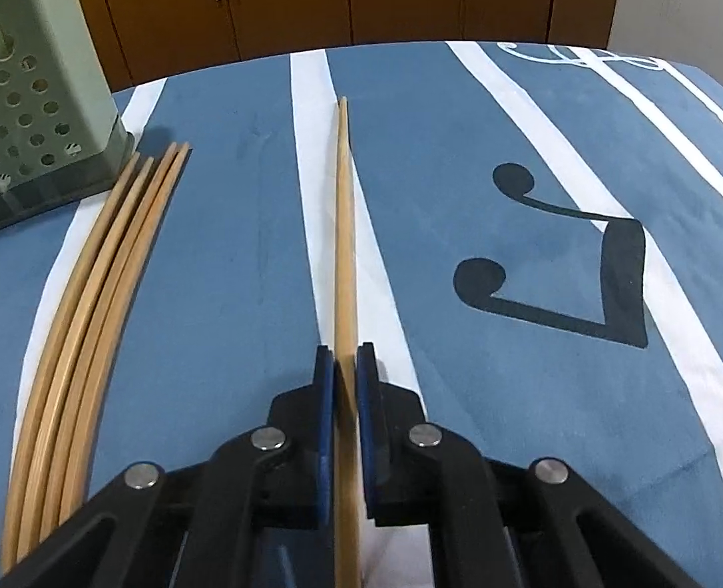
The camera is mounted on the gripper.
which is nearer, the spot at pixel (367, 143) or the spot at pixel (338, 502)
the spot at pixel (338, 502)
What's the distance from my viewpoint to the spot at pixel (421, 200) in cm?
18.2 centimeters
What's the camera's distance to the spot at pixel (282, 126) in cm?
22.3 centimeters
